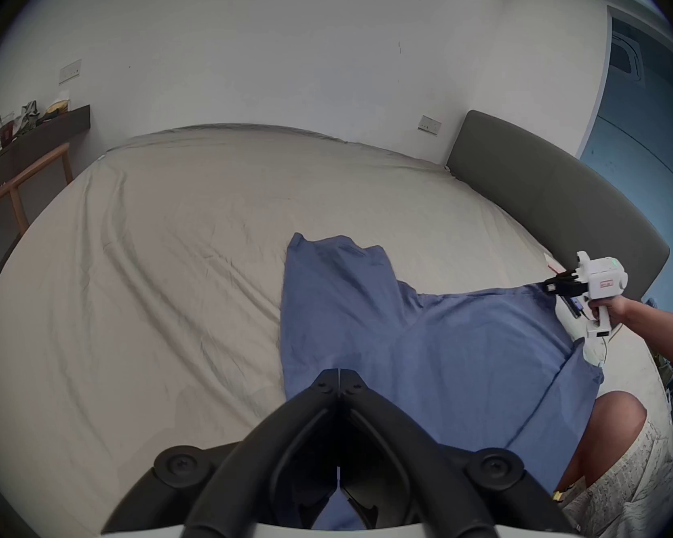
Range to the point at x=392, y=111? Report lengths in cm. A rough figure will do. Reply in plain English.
It's 111 centimetres away.

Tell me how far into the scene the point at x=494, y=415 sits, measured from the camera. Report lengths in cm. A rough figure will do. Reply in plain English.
Roughly 21 centimetres.

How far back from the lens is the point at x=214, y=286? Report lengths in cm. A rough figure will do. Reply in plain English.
It's 27 centimetres away.

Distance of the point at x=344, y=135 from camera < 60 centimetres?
Nope

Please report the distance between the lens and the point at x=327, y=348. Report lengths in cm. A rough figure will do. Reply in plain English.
It's roughly 25 centimetres from the lens.

